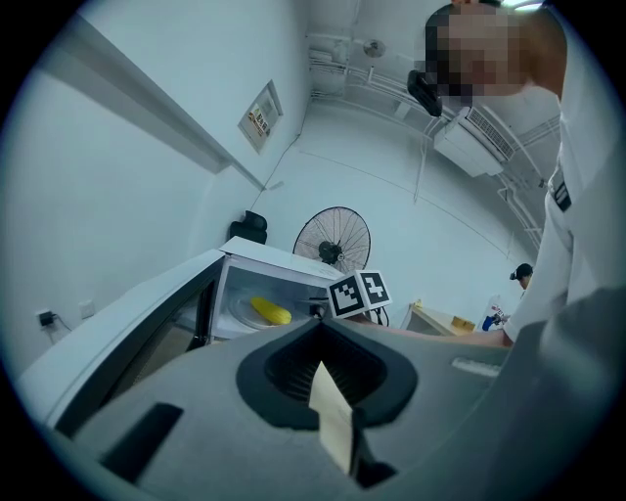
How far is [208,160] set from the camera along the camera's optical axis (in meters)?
0.88

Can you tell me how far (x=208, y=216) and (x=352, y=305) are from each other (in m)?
1.32

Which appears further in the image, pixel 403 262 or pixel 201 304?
pixel 403 262

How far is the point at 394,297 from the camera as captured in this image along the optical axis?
5.702ft

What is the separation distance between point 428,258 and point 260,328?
211.2 centimetres

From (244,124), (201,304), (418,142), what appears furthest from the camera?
(418,142)

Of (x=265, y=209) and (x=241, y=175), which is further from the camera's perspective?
(x=265, y=209)

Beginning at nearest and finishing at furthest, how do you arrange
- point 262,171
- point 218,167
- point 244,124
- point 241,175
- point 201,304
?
1. point 201,304
2. point 244,124
3. point 218,167
4. point 241,175
5. point 262,171

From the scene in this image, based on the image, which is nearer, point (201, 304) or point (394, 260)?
point (201, 304)

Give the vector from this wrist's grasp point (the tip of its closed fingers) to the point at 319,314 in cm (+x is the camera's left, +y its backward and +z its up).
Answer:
(0.4, -15.5, -7.3)

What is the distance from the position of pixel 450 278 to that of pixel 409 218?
1.11m

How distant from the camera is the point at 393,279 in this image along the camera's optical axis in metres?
1.73

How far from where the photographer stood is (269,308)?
0.44 meters

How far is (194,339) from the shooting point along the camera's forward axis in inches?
8.85

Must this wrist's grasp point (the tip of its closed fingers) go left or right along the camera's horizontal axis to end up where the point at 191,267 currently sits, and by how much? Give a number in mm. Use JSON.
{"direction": "left", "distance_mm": 175}

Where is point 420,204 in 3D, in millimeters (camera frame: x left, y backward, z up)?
(-1356, -1676, 579)

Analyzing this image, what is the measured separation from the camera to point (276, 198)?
5.711 feet

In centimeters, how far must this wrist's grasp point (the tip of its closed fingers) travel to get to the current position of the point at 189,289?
15.6

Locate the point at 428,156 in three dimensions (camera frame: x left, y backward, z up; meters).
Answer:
(-1.618, -1.628, 1.332)

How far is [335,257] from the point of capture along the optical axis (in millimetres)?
1230

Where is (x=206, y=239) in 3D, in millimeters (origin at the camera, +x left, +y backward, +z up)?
(972, -1128, 77)

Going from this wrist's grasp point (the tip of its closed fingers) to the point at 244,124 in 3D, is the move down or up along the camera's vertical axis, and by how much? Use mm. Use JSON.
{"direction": "up", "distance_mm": 1013}

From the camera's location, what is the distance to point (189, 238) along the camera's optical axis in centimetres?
97.7

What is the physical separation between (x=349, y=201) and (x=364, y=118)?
129.4 centimetres

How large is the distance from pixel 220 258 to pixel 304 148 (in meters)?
1.98

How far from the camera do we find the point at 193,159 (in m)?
0.74

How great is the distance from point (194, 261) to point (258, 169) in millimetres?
1479
